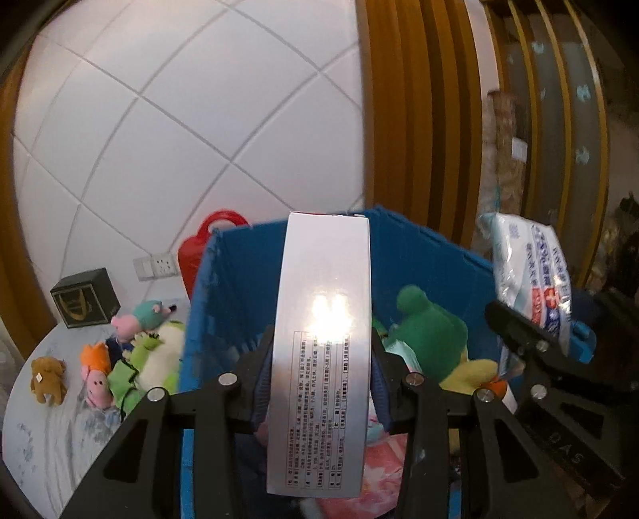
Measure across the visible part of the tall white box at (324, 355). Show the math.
Physical size ≈ 4.0 cm
Opposite edges: (272, 353), (370, 358)
Apparent size = √((370 - 272)² + (358 - 353)²) = 98 px
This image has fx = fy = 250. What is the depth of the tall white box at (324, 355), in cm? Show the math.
Depth = focal length · physical size / apparent size = 250 · 4.0 / 98 = 10.2 cm
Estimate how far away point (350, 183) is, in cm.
79.9
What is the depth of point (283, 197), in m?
0.761
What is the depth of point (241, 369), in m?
0.083
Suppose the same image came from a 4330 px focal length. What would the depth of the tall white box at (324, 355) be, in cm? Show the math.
Depth = focal length · physical size / apparent size = 4330 · 4.0 / 98 = 176.7 cm
